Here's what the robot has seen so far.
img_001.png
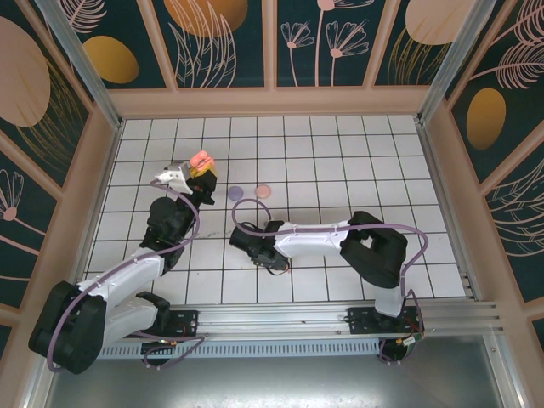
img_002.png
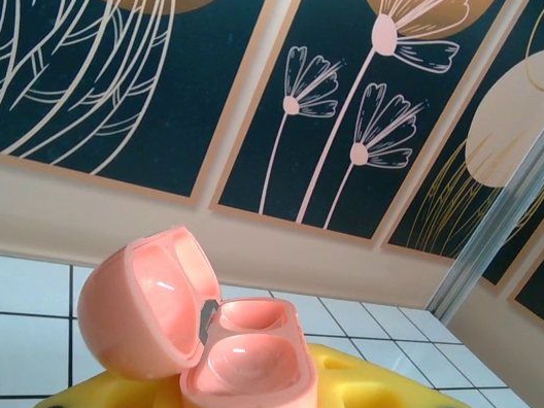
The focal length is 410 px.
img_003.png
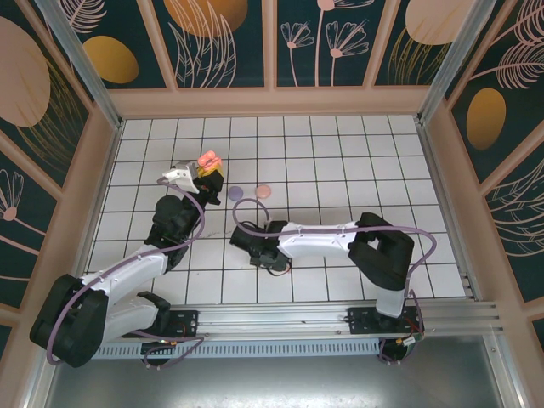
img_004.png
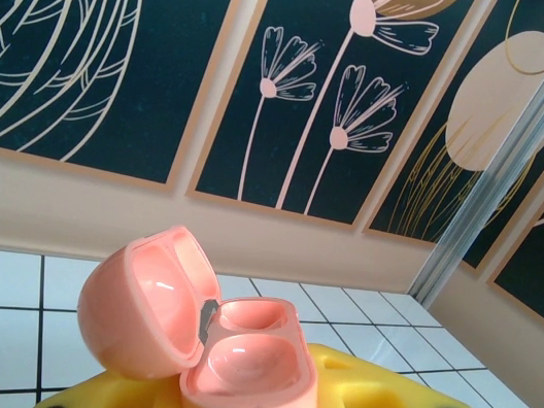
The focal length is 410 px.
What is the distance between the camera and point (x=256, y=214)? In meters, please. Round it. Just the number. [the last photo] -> 0.64
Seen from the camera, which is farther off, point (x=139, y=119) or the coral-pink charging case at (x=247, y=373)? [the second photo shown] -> point (x=139, y=119)
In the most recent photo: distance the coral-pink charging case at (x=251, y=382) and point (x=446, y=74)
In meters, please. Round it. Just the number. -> 0.70
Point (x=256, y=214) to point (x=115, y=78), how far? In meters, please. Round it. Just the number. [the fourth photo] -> 0.29
